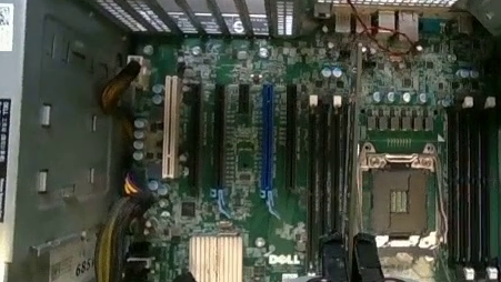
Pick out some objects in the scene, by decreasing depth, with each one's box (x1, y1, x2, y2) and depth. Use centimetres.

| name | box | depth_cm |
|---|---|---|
| black plastic object | [307, 105, 322, 271] | 37.9 |
| black plastic object | [285, 84, 299, 193] | 37.9 |
| black plastic object | [212, 83, 227, 190] | 37.6 |
| black plastic object | [188, 83, 203, 194] | 37.3 |

